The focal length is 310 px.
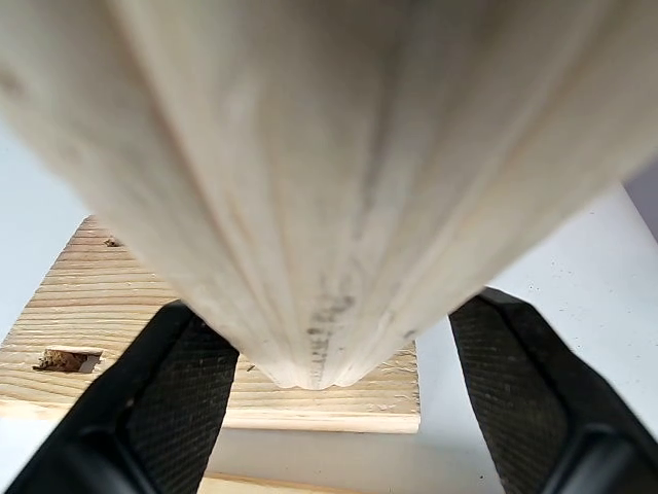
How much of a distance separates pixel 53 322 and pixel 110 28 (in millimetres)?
185

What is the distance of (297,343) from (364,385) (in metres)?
0.068

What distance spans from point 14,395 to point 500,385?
0.200 metres

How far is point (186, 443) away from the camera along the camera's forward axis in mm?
62

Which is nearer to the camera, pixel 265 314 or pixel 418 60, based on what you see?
pixel 418 60

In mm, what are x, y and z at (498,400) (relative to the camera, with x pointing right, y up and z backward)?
(35, -29, -67)

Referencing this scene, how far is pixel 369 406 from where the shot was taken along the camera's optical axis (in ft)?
0.406

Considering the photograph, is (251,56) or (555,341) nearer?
(251,56)

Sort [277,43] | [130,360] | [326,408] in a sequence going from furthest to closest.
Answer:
[326,408] > [130,360] > [277,43]

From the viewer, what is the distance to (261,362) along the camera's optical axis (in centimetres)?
8.5

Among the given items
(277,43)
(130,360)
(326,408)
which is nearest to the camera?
(277,43)

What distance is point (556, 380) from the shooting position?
0.055 meters

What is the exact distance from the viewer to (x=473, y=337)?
0.078 m

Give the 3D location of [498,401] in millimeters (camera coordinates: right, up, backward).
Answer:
(35, -29, -67)

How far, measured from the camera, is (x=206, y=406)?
0.069m

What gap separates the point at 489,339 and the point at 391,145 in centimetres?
5.4

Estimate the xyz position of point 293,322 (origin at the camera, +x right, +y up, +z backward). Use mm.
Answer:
(-9, -11, -62)

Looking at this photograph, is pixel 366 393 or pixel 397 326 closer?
pixel 397 326

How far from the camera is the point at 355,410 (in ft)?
0.403

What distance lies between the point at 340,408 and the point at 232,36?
0.400 feet

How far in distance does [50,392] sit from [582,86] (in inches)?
8.10

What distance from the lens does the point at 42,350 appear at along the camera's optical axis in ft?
0.500

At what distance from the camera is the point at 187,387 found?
0.063 metres
